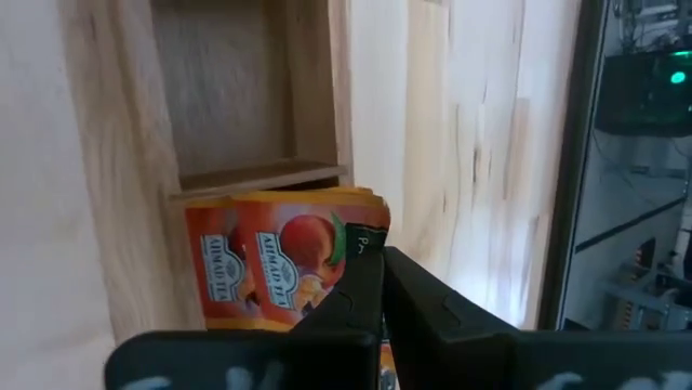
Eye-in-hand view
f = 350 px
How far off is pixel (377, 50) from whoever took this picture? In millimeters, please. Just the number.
209
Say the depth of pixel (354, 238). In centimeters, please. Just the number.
12.3
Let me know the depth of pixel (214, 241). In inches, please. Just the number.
5.3
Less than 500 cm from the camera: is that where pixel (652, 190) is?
Yep
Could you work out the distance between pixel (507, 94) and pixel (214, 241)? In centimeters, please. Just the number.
26.5
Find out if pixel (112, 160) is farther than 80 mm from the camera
Yep
